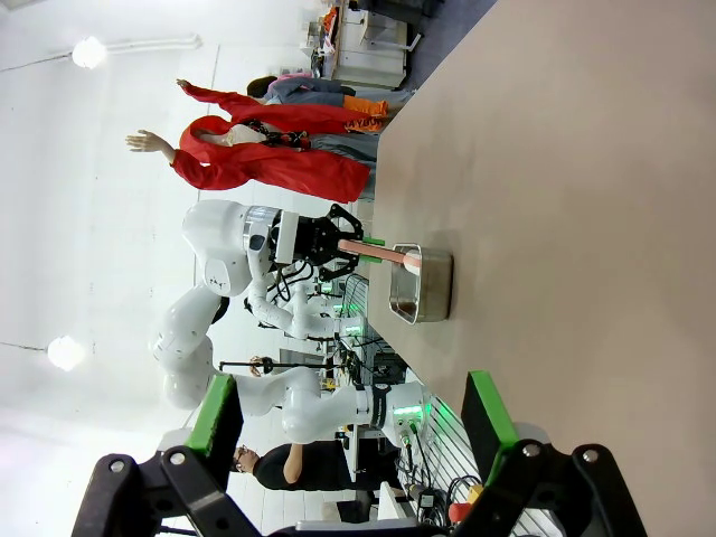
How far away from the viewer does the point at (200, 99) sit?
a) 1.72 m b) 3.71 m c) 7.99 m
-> a)
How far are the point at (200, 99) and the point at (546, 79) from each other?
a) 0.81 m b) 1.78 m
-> b)
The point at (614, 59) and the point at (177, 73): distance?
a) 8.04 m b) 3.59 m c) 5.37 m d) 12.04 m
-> c)
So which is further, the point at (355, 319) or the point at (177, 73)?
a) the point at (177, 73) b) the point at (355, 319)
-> a)
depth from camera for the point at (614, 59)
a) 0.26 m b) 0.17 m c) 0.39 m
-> a)
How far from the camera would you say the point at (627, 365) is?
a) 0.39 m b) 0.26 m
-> b)
